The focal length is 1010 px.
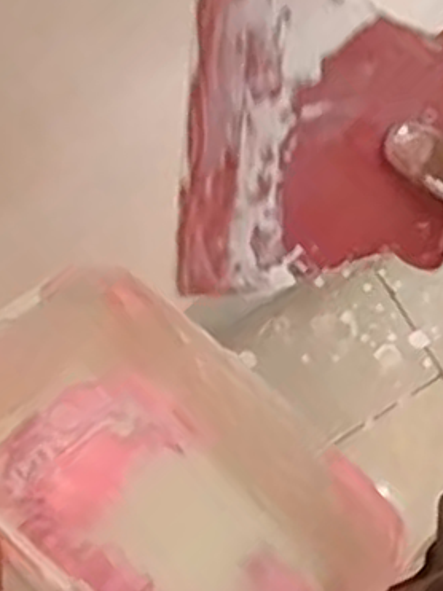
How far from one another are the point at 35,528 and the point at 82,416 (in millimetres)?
55

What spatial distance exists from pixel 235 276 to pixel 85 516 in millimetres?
143

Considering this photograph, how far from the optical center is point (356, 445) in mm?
1524

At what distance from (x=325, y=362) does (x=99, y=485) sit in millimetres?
1127

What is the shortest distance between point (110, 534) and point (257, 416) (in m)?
0.085

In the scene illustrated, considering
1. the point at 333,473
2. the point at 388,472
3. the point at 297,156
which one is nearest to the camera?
the point at 297,156

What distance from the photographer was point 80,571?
0.445 metres

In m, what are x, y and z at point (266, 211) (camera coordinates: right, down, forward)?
(0.016, -0.030, 0.364)

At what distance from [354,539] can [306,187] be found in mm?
152

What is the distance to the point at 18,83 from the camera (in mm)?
694

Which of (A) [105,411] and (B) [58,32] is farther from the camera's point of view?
(B) [58,32]

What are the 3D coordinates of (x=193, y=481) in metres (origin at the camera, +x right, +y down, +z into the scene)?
(-0.012, 0.084, 0.469)

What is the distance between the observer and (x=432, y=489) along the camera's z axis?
148.0cm

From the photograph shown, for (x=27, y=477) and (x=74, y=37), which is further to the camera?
(x=74, y=37)

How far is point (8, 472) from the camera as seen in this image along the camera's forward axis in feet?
1.517

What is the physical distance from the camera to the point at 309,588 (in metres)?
0.449

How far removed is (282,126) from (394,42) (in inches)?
1.87

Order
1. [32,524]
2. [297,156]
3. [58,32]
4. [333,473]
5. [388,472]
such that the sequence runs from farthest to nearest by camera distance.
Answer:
1. [388,472]
2. [58,32]
3. [32,524]
4. [333,473]
5. [297,156]

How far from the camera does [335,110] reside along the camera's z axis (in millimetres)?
344

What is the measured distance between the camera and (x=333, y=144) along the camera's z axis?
35.1cm

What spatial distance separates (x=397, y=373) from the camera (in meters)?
1.550

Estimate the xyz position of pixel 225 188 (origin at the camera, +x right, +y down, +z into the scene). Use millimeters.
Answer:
(1, -38, 357)

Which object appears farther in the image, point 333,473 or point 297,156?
point 333,473
